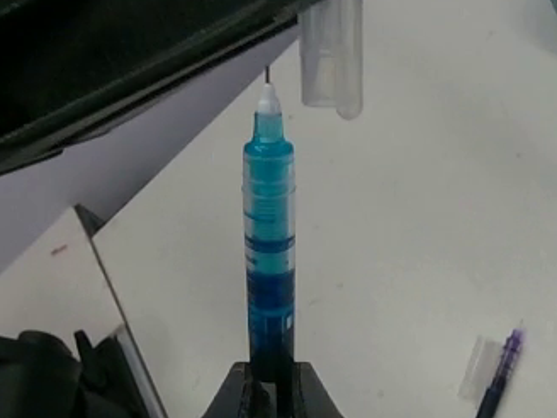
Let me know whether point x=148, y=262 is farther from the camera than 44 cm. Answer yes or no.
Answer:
Yes.
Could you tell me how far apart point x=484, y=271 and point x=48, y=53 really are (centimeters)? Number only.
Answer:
35.4
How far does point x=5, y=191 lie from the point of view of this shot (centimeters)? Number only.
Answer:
68.1
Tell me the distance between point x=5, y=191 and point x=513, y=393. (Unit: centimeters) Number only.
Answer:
52.6
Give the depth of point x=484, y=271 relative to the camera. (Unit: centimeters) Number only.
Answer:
43.3
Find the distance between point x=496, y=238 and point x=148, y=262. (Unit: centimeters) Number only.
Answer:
32.2
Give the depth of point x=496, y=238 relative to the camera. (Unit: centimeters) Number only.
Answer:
44.1
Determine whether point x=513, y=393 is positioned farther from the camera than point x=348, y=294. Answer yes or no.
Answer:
No.
